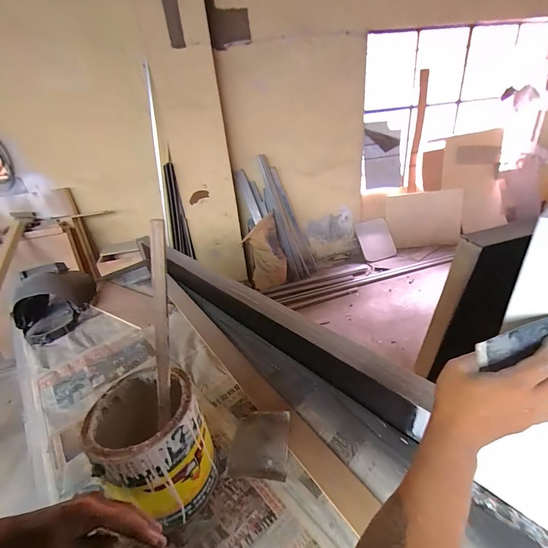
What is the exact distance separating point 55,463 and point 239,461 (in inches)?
14.97

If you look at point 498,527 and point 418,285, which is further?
point 418,285

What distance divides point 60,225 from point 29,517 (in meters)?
2.35

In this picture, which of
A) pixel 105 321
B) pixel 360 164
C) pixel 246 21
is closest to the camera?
pixel 105 321

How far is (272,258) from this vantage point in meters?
2.48

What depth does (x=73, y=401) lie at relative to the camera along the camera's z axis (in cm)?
72.1

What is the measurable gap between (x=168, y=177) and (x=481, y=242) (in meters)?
2.15

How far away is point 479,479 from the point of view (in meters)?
0.49

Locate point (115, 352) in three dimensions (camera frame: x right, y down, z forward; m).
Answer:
(-0.470, 0.233, 0.858)

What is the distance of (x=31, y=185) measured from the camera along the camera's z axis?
2.17 m

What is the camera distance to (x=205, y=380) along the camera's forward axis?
0.73 m

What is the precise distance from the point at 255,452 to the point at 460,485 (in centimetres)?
38.9

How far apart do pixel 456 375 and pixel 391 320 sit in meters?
1.93

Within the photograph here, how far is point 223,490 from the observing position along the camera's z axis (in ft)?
1.69

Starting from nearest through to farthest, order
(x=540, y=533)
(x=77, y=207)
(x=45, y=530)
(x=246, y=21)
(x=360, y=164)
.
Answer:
(x=45, y=530) → (x=540, y=533) → (x=246, y=21) → (x=77, y=207) → (x=360, y=164)

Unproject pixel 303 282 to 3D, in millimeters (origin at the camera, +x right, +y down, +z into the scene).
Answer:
(269, 79, 2633)

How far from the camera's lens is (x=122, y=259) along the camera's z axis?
2299 millimetres

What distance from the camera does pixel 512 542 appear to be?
16.33 inches

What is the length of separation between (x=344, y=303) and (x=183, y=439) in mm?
2055

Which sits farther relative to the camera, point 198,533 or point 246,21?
point 246,21

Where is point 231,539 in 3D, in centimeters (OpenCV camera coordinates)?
(-6.6, 41.2, 44.9)

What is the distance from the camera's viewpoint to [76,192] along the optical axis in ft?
7.34

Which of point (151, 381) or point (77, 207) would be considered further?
point (77, 207)
